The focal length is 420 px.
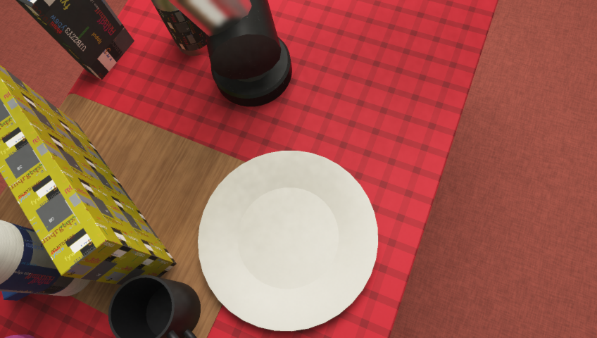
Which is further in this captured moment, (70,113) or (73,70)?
(73,70)

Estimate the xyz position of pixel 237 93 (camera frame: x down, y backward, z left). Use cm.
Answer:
(-11.7, -64.8, 9.4)

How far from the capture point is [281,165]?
0.624m

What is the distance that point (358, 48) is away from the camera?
698 mm

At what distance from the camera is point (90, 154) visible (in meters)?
0.613

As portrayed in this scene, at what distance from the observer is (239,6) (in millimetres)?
521

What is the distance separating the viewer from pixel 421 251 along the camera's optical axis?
4.314ft

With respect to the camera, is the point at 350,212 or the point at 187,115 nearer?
the point at 350,212

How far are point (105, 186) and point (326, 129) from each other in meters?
0.326

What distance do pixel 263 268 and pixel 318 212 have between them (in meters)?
0.110

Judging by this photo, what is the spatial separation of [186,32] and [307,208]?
0.335 m

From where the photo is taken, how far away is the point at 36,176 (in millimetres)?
445

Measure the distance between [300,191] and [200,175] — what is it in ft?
0.514

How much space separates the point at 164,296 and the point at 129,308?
5.8 centimetres

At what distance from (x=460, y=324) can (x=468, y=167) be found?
498mm

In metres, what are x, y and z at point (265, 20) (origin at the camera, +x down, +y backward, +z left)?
(-0.195, -0.552, 0.043)

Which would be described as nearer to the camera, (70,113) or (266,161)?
(266,161)

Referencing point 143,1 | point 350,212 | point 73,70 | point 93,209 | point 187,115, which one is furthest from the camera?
point 73,70

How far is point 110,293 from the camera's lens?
23.39 inches

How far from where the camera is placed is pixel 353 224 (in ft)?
1.931

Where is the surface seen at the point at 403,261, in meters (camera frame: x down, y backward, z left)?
(0.127, -0.579, -0.144)

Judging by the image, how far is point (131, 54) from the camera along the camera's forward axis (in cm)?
73.1

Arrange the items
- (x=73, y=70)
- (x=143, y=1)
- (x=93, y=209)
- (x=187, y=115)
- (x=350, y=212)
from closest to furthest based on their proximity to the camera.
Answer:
(x=93, y=209) < (x=350, y=212) < (x=187, y=115) < (x=143, y=1) < (x=73, y=70)
